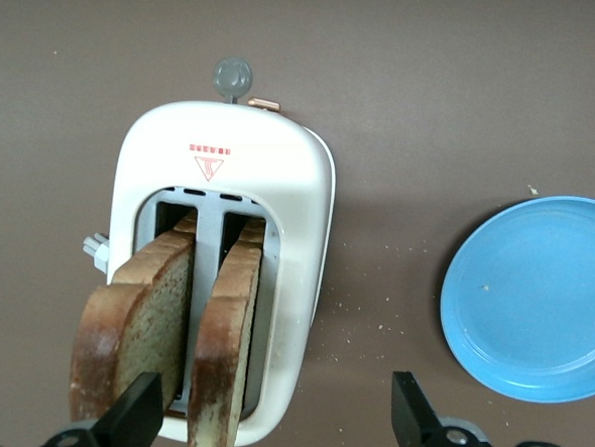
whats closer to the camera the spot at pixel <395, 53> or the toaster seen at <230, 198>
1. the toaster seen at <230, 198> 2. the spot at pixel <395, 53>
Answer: 1
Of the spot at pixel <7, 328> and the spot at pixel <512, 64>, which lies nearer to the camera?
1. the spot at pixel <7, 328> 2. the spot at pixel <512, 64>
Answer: 2
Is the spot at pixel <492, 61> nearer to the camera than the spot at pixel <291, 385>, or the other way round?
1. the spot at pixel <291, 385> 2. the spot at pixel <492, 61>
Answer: 1
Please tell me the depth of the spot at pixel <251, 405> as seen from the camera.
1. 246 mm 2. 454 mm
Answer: 1
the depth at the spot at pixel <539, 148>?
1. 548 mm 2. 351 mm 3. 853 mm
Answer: 2
